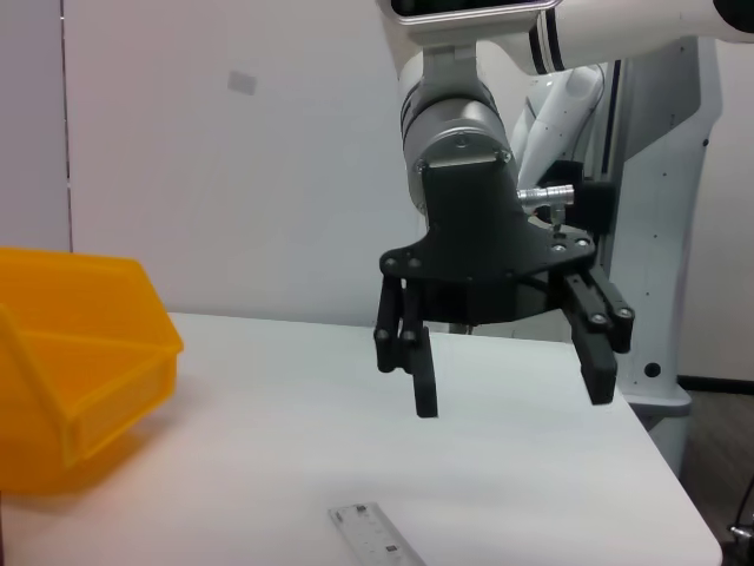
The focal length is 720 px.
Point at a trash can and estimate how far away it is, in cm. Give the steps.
Position in the image: (72, 389)
Opposite edges: (91, 256), (91, 475)
Apparent size = 475 − 256 = 219 px
Actual size ≈ 15.5 cm
Depth = focal length × actual size / apparent size = 720 × 15.5 / 219 = 51.0 cm
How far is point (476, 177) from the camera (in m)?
0.316
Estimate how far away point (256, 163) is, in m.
0.808
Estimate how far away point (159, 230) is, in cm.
83.2
